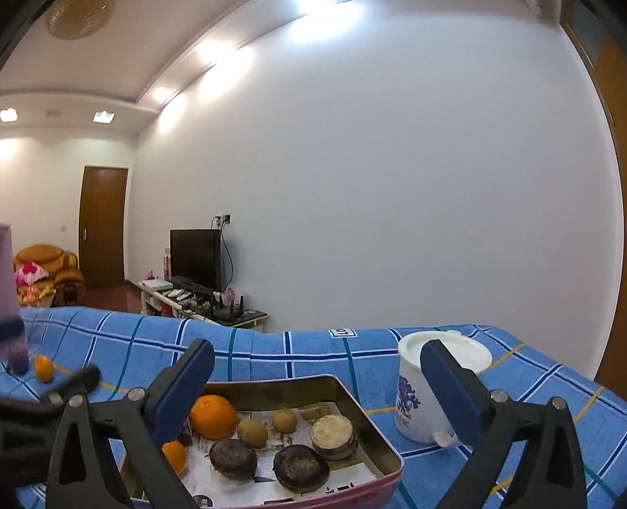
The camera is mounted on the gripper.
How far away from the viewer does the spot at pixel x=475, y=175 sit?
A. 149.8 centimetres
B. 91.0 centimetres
B

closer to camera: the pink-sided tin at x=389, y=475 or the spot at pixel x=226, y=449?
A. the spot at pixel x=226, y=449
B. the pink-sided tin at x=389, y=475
B

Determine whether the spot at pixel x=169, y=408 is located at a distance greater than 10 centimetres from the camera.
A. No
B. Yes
A

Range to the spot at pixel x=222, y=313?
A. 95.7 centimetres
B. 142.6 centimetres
B

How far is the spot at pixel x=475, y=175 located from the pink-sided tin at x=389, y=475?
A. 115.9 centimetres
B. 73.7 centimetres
A

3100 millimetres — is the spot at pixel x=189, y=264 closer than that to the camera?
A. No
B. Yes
B

